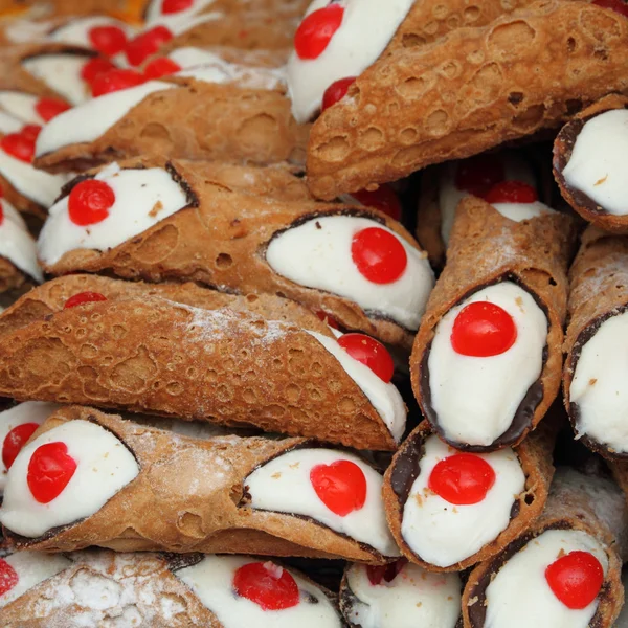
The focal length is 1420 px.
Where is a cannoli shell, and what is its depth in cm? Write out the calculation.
Pixel: (191, 500)
Opposite edges: (5, 529), (382, 557)
Apparent span = √((382 − 5)² + (557 − 529)²) = 378 px
Physical span ≈ 11.6 cm
Depth = focal length × physical span / apparent span = 1420 × 11.6 / 378 = 43.6 cm
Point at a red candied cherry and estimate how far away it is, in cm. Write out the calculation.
Pixel: (462, 478)
Opposite edges: (428, 480), (494, 476)
Apparent span = √((494 − 428)² + (480 − 476)²) = 66 px
Physical span ≈ 2.0 cm
Depth = focal length × physical span / apparent span = 1420 × 2.0 / 66 = 43.0 cm
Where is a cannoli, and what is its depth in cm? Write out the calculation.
Pixel: (243, 243)
Opposite edges: (54, 205), (431, 284)
Apparent span = √((431 − 54)² + (284 − 205)²) = 385 px
Physical span ≈ 12.9 cm
Depth = focal length × physical span / apparent span = 1420 × 12.9 / 385 = 47.6 cm
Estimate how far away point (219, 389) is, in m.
0.446
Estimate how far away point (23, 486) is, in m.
0.438
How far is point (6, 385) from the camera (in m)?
0.454
